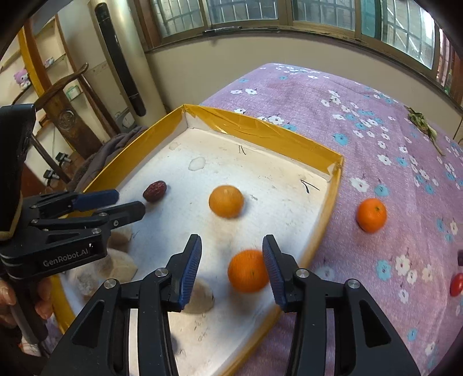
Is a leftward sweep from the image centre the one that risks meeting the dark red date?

yes

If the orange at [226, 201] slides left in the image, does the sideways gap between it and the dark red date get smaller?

yes

